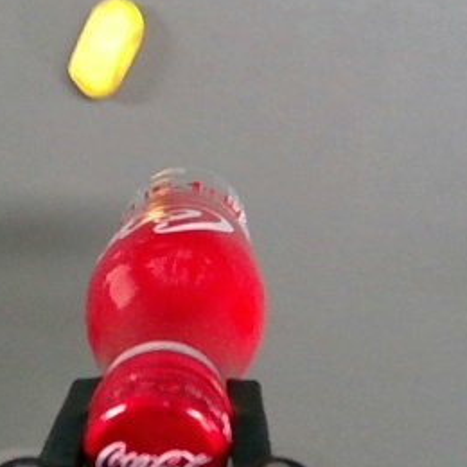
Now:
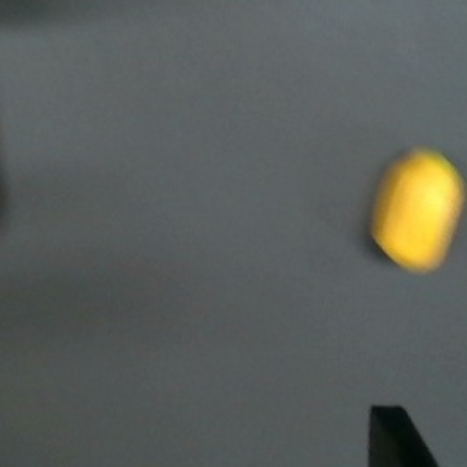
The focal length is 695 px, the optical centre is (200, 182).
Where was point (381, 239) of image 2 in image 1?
[71, 67]
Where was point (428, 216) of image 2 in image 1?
[105, 47]
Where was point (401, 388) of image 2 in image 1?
[87, 221]
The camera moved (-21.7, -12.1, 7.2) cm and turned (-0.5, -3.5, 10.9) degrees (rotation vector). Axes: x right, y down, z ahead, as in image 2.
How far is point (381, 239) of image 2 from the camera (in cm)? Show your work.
Match in image 1: (71, 67)
Lens distortion: small
With the camera's turn undone = (71, 67) rotated by (0.5, 3.5, -10.9) degrees = (94, 84)
Parallax in x = 94 − 381 = -287 px
Pixels from centre = 94 − 200 = -106 px
Depth = (focal length × move right − pixels from centre × move ahead) ÷ parallax = (695 × (-21.7) − (-106) × 7.2) ÷ (-287) = (-15081.5 − (-763.2)) ÷ (-287) = -14318.3 ÷ (-287) = 49.9 cm
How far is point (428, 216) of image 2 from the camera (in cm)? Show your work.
Match in image 1: (105, 47)
Lens distortion: small
With the camera's turn undone = (105, 47) rotated by (0.5, 3.5, -10.9) degrees = (123, 58)
Parallax in x = 123 − 428 = -305 px
Pixels from centre = 123 − 200 = -77 px
Depth = (focal length × move right − pixels from centre × move ahead) ÷ parallax = (695 × (-21.7) − (-77) × 7.2) ÷ (-305) = (-15081.5 − (-554.4)) ÷ (-305) = -14527.1 ÷ (-305) = 47.6 cm
